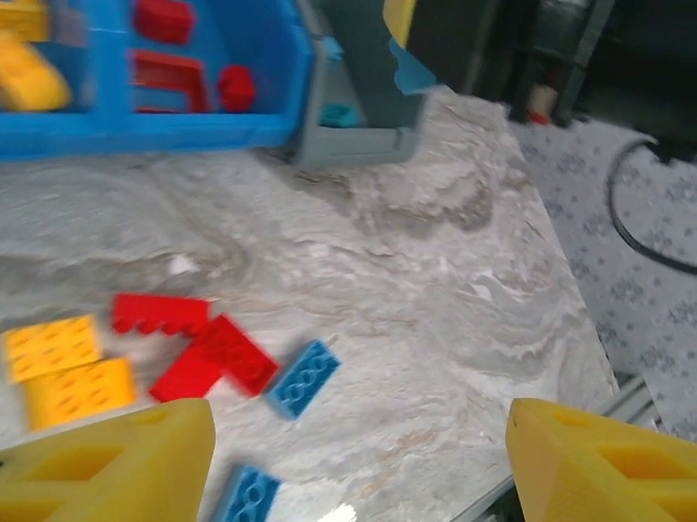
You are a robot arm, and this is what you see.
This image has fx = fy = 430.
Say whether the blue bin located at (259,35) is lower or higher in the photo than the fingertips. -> higher
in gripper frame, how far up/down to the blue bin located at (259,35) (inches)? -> up by 3.6 inches
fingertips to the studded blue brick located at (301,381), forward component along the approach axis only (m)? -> 0.203 metres
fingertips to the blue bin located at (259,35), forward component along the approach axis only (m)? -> 0.368 metres
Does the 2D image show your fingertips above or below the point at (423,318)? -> below
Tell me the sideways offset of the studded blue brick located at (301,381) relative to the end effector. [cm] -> left by 4.7 centimetres
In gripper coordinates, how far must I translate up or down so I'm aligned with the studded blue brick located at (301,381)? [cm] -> down by 16.7 centimetres
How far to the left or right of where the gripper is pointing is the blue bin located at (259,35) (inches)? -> left by 3.6 inches
